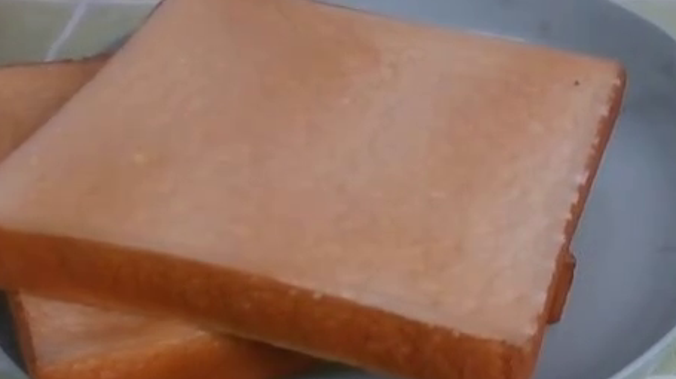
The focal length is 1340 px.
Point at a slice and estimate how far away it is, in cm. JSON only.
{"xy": [119, 364], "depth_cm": 26.4}
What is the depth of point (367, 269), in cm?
26.4
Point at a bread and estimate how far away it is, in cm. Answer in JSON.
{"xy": [305, 182], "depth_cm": 28.5}
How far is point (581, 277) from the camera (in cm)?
31.4
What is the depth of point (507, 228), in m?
0.278
